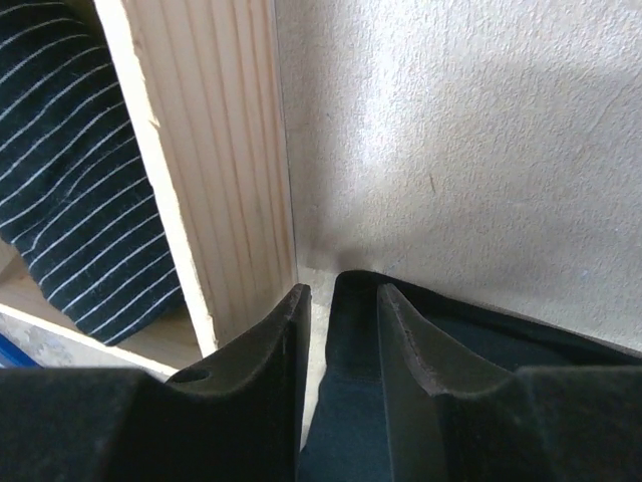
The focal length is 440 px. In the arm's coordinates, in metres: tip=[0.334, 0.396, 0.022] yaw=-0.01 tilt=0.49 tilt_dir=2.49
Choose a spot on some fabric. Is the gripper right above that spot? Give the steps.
Fabric: at (23, 125)
Where the gripper would land: (350, 283)
Gap right in the image ≈ -0.070 m
Gap up in the image ≈ 0.062 m
Image right, in the arm's axes = (cos(yaw), sin(yaw)) = (cos(-0.01), sin(-0.01)) = (1.000, -0.010)
Image up, in the arm's axes = (-sin(yaw), cos(yaw)) = (0.010, 1.000)
Move = gap right * image right + gap up * image up = -0.070 * (1.000, -0.010) + 0.062 * (0.010, 1.000) = (-0.069, 0.063) m
New position = tip + move = (0.334, 0.396) + (-0.069, 0.063) = (0.265, 0.459) m
Distance to move = sqrt((-0.069)^2 + 0.063^2) = 0.093 m
Lined up (within 0.02 m)? 0.093 >= 0.02, so no
